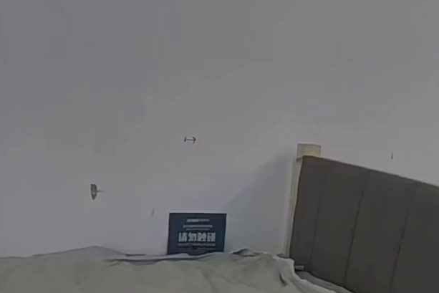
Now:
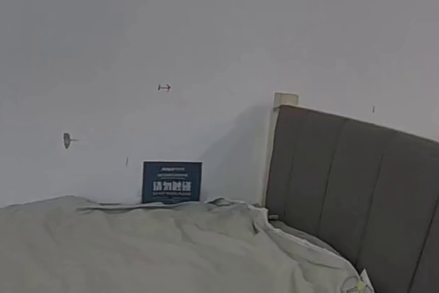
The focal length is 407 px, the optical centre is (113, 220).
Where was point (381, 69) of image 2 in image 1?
[398, 116]
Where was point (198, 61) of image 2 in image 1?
[222, 113]
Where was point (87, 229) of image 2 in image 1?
[116, 281]
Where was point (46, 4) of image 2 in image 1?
[74, 55]
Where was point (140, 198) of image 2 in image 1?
[165, 249]
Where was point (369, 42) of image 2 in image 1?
[387, 90]
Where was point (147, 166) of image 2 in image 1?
[173, 217]
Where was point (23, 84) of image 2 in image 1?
[50, 134]
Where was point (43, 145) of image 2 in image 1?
[69, 195]
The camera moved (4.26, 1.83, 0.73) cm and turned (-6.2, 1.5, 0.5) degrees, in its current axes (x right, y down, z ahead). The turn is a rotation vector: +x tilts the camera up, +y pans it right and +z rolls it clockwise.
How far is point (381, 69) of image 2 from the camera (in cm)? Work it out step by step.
In image 1: (398, 116)
Lens distortion: too large to triangulate
Estimated depth ≈ 112.9 cm
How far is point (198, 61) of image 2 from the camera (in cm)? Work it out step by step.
In image 1: (222, 113)
Lens distortion: too large to triangulate
Estimated depth ≈ 109.4 cm
